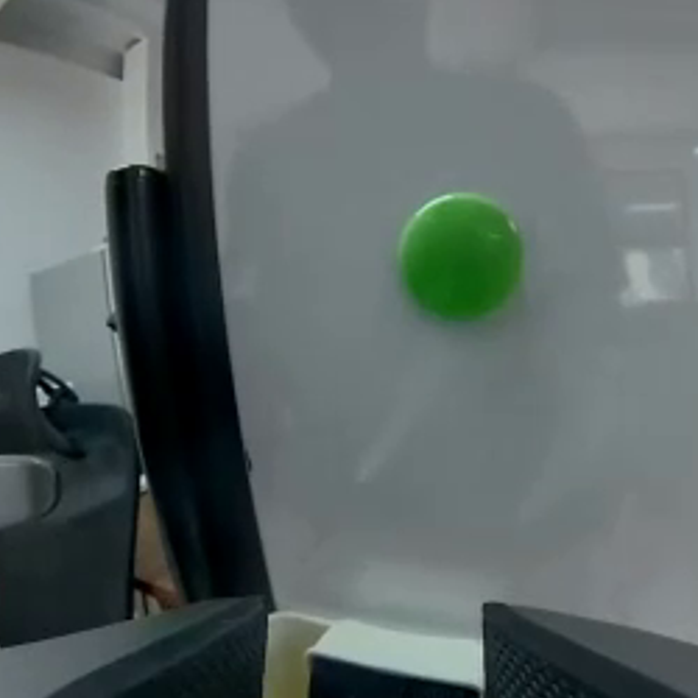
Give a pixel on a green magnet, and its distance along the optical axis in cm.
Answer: <462, 255>, 10.4 centimetres
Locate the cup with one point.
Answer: not found
